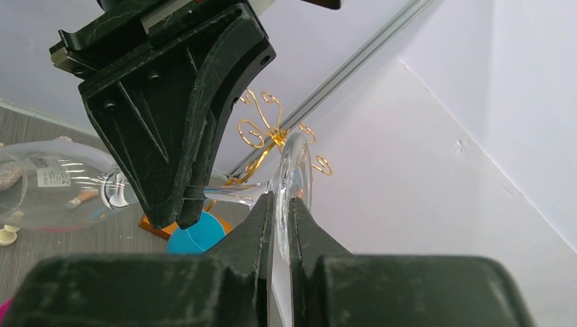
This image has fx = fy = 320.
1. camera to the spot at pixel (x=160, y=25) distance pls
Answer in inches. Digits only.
6.0
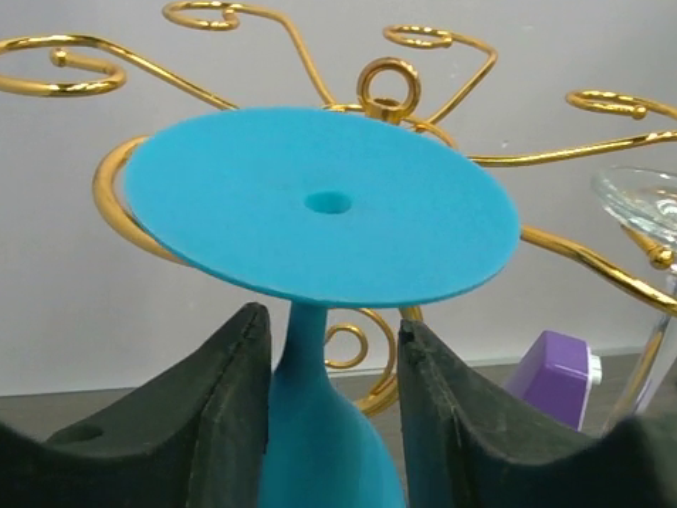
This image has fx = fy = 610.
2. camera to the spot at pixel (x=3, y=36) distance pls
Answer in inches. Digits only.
15.8
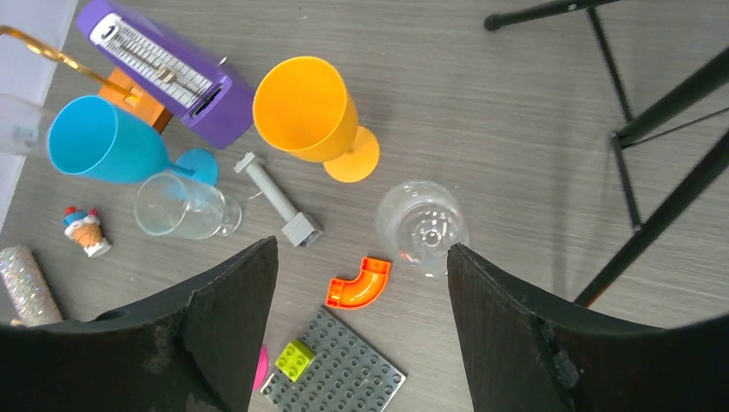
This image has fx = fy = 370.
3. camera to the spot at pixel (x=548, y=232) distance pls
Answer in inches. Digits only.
16.0
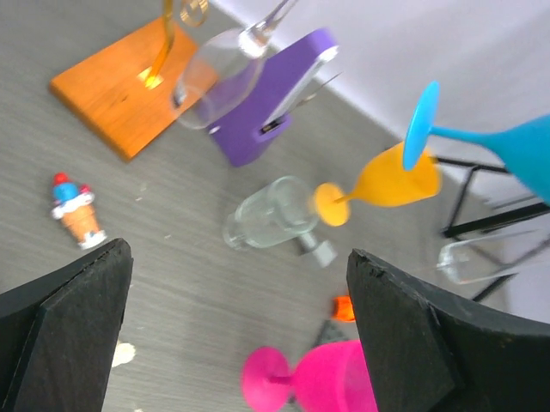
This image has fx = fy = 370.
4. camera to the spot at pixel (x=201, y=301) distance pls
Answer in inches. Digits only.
17.2
